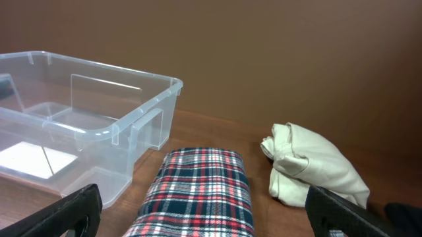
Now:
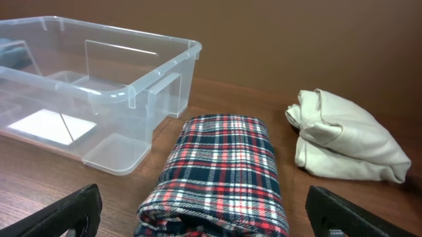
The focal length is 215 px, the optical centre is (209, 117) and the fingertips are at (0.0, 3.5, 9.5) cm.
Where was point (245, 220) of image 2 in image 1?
out of view
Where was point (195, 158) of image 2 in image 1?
[174, 192]
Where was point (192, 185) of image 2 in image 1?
[170, 218]
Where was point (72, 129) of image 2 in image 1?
[53, 163]
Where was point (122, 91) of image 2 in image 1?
[106, 130]
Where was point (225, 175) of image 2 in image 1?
[202, 207]
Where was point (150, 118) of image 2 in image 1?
[132, 150]
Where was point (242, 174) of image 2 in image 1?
[217, 206]
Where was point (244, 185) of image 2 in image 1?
[219, 217]
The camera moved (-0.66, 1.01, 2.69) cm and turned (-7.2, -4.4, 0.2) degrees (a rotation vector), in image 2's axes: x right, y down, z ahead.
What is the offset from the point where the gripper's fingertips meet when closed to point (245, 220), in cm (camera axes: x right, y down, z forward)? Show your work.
In image 1: out of view, so can't triangulate
Depth by eye ≈ 18.9 cm
Right of the camera = (x − centre x) × depth ÷ focal length = (245 − 209) × 18.9 ÷ 215 = 3.2 cm
Down from the camera = (y − centre y) × depth ÷ focal length = (220 − 117) × 18.9 ÷ 215 = 9.1 cm
From the fingertips = (right, down, depth) − fingertips = (3.2, 9.1, 18.9) − (0.0, 3.5, 9.5) = (3.2, 5.6, 9.4) cm
Between the fingers? no
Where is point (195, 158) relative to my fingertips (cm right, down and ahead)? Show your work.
In image 1: (174, 192)
Lens distortion: small
With the camera's turn undone = (174, 192) rotated by (7.2, 4.4, -0.2) degrees = (192, 162)
Disparity in y = 162 − 158 = 4 px, too small to triangulate
Depth by eye ≈ 26.2 cm
Right of the camera = (x − centre x) × depth ÷ focal length = (195 − 209) × 26.2 ÷ 215 = -1.7 cm
Down from the camera = (y − centre y) × depth ÷ focal length = (158 − 117) × 26.2 ÷ 215 = 5.0 cm
From the fingertips = (right, down, depth) − fingertips = (-1.7, 5.0, 26.2) − (0.0, 3.5, 9.5) = (-1.7, 1.5, 16.7) cm
Between the fingers? no
